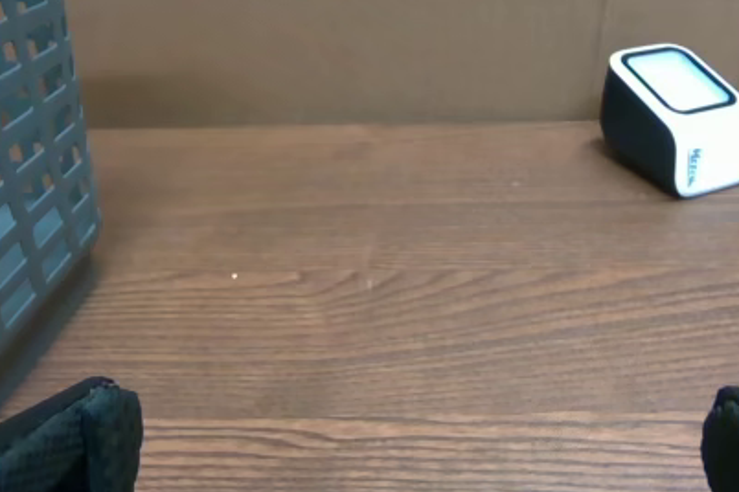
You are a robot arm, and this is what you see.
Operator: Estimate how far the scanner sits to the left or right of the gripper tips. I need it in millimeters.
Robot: Should be 208 millimetres right.
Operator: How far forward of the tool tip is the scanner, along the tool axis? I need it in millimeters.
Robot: 373 millimetres forward.
